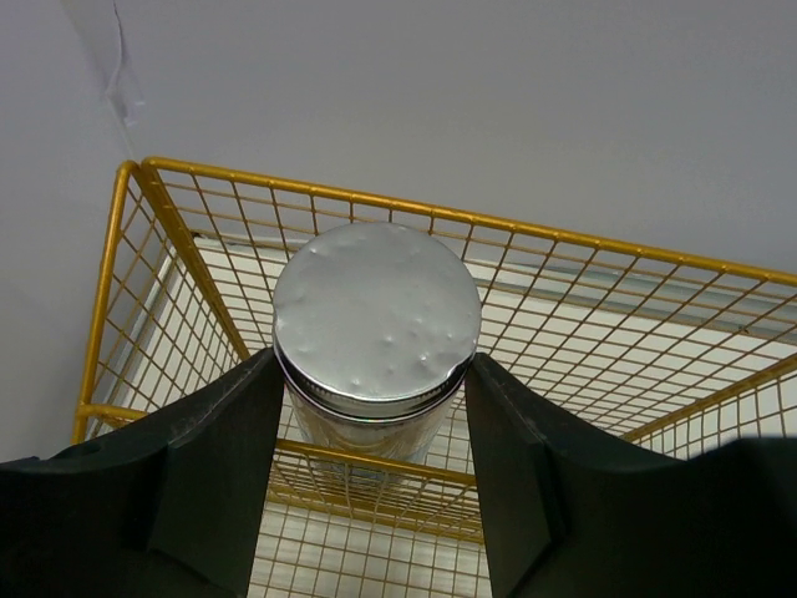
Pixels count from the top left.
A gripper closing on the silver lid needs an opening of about 0.054 m.
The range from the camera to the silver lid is 0.129 m.
